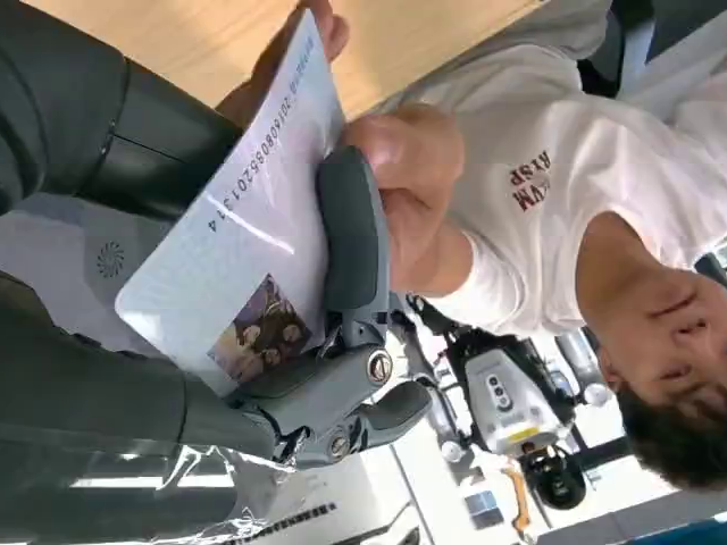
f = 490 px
Operator: Measure the straight-line distance from the spot at pixel 520,178 to the spot at pixel 677,244.
Options: 50.1 cm | 23.7 cm
Robot: 23.7 cm
Operator: What distance separates the spot at pixel 434,353 from the camera?
Options: 614.3 cm | 222.3 cm | 369.5 cm | 1021.3 cm
Robot: 222.3 cm
Operator: Which is nearest the camera out of the spot at pixel 507,193 and the spot at pixel 442,345?
Options: the spot at pixel 442,345 | the spot at pixel 507,193
Robot: the spot at pixel 507,193
Operator: Measure the spot at pixel 434,353 to the spot at pixel 485,116, straight line.
Options: 330.6 cm | 35.0 cm | 156.4 cm | 74.0 cm
Robot: 156.4 cm
Operator: please estimate depth for the spot at pixel 677,244
Options: 125.2 cm | 71.9 cm
Robot: 71.9 cm
